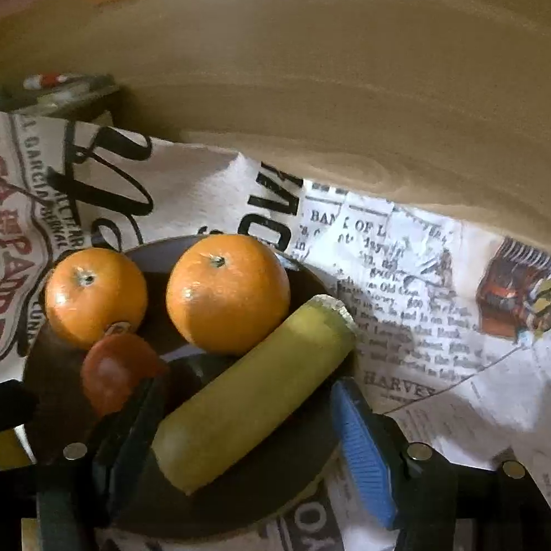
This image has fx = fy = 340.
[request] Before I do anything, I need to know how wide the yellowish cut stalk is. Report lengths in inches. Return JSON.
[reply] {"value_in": 1.4}
